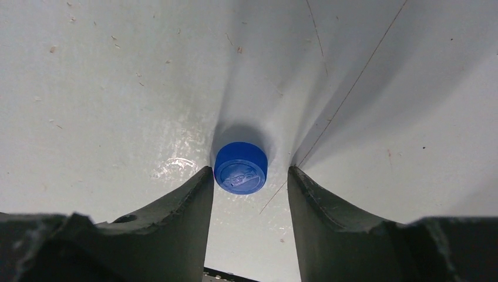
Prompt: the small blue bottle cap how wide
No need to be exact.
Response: 3 cm

